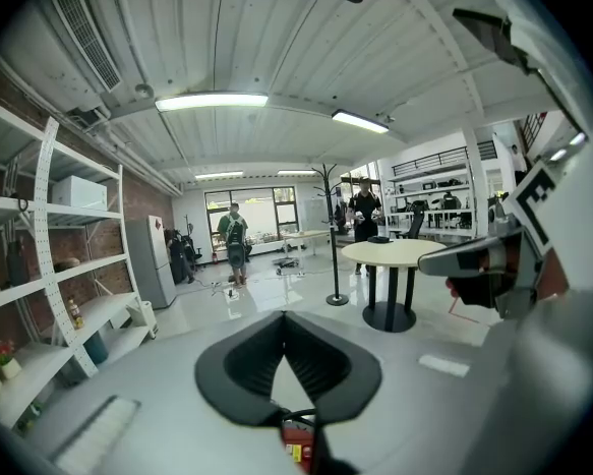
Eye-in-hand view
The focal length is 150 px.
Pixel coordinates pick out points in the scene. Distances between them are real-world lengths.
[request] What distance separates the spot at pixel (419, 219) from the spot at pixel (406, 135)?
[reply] 7.5 feet
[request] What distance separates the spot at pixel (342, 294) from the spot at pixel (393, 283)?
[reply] 3.2 feet
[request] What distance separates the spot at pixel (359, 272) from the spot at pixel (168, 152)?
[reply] 14.6 feet
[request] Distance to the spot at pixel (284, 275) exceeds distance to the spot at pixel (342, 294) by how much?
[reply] 3.7 feet
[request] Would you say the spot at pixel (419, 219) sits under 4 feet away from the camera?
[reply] nope
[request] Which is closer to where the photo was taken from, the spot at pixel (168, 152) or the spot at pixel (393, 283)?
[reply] the spot at pixel (393, 283)
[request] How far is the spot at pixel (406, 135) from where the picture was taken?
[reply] 9.7 feet
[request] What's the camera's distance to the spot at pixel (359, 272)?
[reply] 9.1 feet
